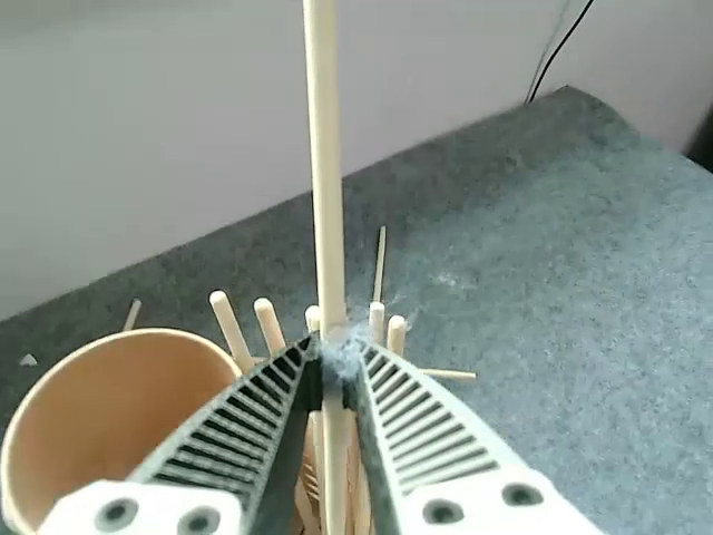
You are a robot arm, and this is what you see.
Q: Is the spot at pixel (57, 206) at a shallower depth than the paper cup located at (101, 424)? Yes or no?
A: no
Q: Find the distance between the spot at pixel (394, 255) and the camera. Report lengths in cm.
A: ~44.8 cm
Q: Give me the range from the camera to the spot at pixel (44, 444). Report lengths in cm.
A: ~16.7 cm
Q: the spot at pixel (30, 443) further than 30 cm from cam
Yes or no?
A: no
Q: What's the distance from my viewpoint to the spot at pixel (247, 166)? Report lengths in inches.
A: ~17.0 in
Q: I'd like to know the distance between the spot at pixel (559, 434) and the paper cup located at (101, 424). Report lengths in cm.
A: ~28.9 cm
